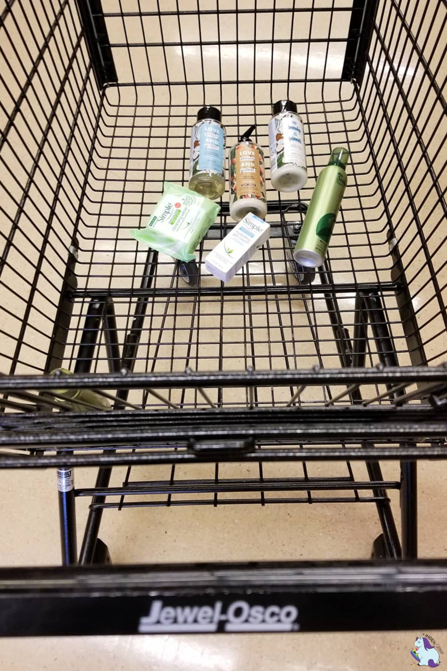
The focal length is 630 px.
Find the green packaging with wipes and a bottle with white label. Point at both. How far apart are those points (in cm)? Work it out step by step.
Green packaging with wipes: pixel (178, 222), depth ≈ 114.9 cm
Bottle with white label: pixel (208, 154), depth ≈ 118.9 cm
Offset across the image ≈ 14.6 cm
Depth offset = 118.9 − 114.9 = 4.0 cm
Distance = √(offset across the image² + depth offset²) = √(14.6² + 4.0²) = 15.1 cm
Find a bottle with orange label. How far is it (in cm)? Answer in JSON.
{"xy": [247, 178], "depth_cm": 117.5}
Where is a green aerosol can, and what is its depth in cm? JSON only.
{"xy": [322, 211], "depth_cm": 114.8}
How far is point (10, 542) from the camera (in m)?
1.419
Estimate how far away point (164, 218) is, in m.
1.152
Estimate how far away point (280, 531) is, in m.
1.430
